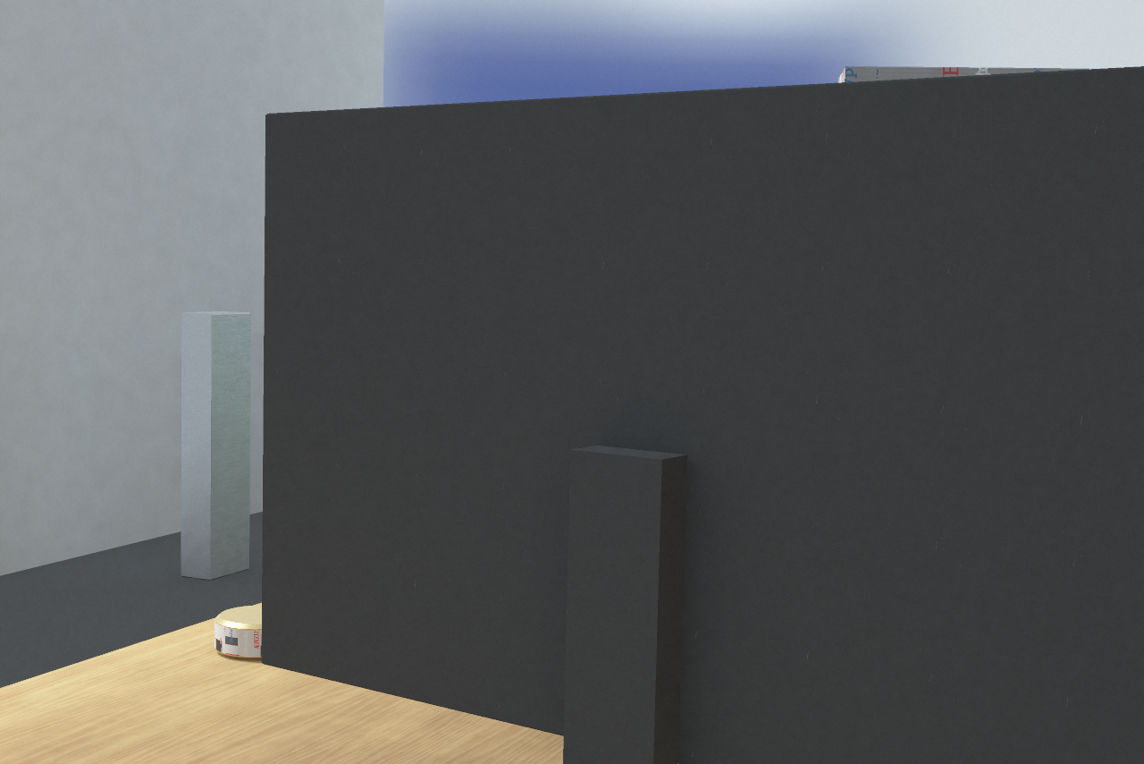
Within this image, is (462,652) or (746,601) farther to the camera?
(462,652)

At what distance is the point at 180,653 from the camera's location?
4.611 feet

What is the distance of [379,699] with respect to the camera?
1.274 meters

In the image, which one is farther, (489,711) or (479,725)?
(479,725)

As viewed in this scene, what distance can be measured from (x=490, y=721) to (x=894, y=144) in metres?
0.694

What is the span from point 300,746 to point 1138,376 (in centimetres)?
74.1

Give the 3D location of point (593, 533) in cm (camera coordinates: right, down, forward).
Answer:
(1.1, 7.8, 75.9)

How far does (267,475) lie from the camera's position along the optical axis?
928mm

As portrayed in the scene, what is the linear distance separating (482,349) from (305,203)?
0.160 metres

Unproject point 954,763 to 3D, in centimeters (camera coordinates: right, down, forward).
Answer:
(17.7, 17.6, 68.4)

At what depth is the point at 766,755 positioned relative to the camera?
739 mm

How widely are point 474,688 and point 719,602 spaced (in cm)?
17.2

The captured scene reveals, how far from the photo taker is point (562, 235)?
0.793m

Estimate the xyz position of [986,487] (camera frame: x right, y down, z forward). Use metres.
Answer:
(0.187, 0.047, 0.669)

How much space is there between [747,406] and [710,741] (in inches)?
6.81

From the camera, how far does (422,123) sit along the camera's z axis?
84.3cm

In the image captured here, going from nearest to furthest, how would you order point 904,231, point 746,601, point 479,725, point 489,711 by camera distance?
point 904,231 < point 746,601 < point 489,711 < point 479,725

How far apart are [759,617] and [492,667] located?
174 millimetres

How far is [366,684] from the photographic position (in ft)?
2.918

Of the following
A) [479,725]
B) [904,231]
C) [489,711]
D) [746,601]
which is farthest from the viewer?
[479,725]

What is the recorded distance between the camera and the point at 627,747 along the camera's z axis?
0.754m

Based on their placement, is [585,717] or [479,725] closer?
[585,717]

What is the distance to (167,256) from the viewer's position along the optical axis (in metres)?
5.141
